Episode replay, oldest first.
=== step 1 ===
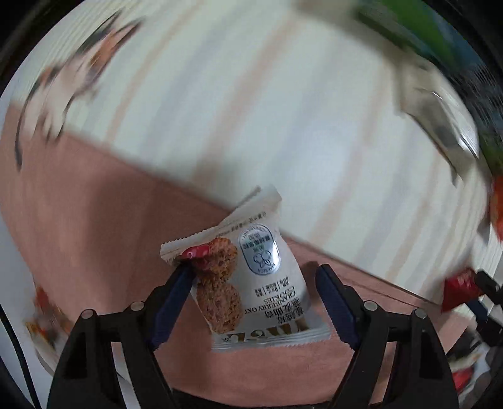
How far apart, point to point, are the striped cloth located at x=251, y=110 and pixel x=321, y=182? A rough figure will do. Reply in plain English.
The distance from the striped cloth located at x=251, y=110 to pixel x=321, y=182 is 6 cm.

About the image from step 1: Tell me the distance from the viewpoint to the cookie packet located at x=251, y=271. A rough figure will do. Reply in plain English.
Along the camera's viewing axis, the cookie packet located at x=251, y=271 is 10 cm out.

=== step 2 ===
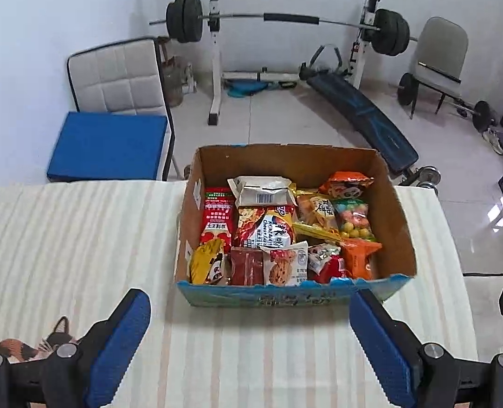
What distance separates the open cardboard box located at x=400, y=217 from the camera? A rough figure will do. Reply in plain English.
Measured from the camera, the open cardboard box located at x=400, y=217 is 40 cm away.

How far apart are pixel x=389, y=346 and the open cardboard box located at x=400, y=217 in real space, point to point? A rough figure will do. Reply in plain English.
The actual distance between pixel x=389, y=346 and the open cardboard box located at x=400, y=217 is close to 38 cm.

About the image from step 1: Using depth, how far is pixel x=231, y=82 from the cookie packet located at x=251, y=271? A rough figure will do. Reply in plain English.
Going straight from pixel x=231, y=82 to the cookie packet located at x=251, y=271 covers 12 cm.

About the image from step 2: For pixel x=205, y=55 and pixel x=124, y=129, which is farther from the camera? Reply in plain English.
Of the two, pixel x=205, y=55 and pixel x=124, y=129, the farther is pixel x=205, y=55.

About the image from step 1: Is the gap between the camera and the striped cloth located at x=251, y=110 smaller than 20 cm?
yes

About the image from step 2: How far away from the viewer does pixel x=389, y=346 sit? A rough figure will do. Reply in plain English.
The camera is separated from pixel x=389, y=346 by 7 cm.

